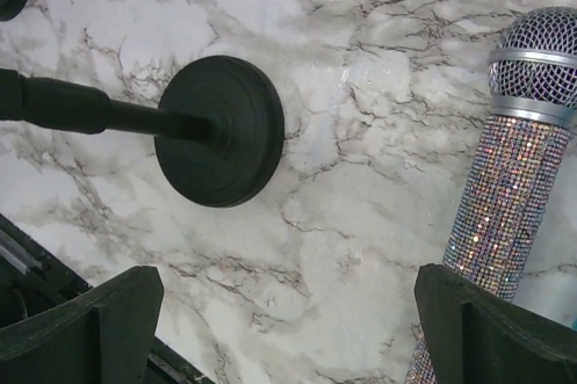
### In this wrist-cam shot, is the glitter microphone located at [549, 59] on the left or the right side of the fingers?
Right

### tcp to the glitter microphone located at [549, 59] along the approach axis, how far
3.6 inches

